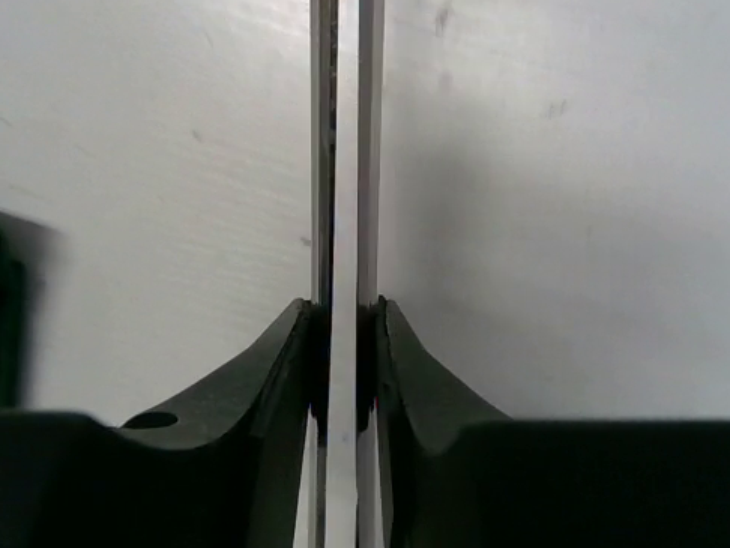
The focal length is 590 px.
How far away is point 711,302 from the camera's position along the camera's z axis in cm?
18.7

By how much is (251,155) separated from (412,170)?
5.3 centimetres

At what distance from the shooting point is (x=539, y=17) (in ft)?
0.558

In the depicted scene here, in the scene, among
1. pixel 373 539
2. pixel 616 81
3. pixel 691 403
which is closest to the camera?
pixel 616 81

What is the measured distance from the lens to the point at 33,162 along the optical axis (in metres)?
0.201

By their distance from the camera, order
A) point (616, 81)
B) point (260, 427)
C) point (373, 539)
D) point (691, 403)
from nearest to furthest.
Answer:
point (260, 427) → point (616, 81) → point (691, 403) → point (373, 539)

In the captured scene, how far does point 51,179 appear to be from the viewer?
0.202m

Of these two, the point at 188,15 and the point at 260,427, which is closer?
the point at 260,427

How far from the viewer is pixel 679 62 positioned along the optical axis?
169 millimetres

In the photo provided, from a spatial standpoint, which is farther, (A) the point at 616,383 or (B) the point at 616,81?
(A) the point at 616,383

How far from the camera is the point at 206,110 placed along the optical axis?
0.622ft

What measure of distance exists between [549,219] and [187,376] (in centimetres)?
13.8

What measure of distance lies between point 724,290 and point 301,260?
137 millimetres

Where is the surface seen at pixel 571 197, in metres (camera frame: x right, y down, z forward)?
(0.065, -0.024, 0.183)

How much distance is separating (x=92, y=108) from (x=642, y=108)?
0.176 meters

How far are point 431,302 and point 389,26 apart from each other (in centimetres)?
8.9

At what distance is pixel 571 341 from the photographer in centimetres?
19.6

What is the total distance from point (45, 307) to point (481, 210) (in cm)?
16.0

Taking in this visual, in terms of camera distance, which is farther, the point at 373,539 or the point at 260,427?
the point at 373,539

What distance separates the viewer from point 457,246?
0.192 meters

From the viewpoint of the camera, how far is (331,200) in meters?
0.192

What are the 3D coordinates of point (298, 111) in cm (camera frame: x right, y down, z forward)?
(-2.1, -5.2, 18.6)

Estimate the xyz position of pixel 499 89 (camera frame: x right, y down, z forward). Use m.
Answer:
(0.041, -0.057, 0.177)
